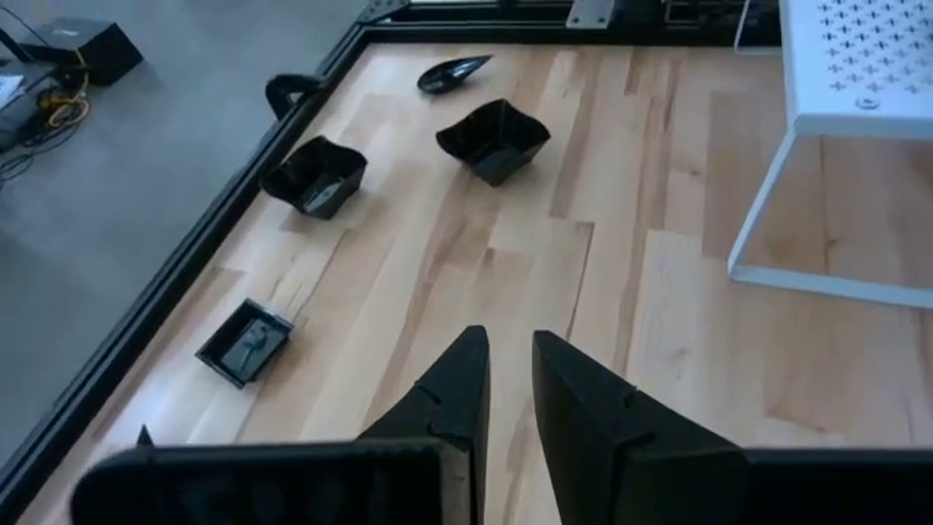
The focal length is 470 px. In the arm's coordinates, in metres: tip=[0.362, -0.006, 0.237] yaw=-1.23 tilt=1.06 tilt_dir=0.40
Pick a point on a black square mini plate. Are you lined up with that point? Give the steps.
Black square mini plate: at (248, 340)
Going straight down, the gripper lands: below the picture
Offset right in the picture ≈ -0.228 m
Offset up in the picture ≈ 0.157 m
Picture right, in the arm's axes = (cos(yaw), sin(yaw)) = (cos(-1.23), sin(-1.23)) = (0.334, -0.942)
Picture up, in the arm's axes = (-sin(yaw), cos(yaw)) = (0.942, 0.334)
Move = offset right × picture right + offset up × picture up = -0.228 × (0.334, -0.942) + 0.157 × (0.942, 0.334) = (0.072, 0.267) m
Goal = tip + move = (0.362, -0.006) + (0.072, 0.267) = (0.434, 0.261) m
Distance to move = √(0.072² + 0.267²) = 0.277 m
Lined up (within 0.02 m)? 0.277 ≥ 0.02, so no
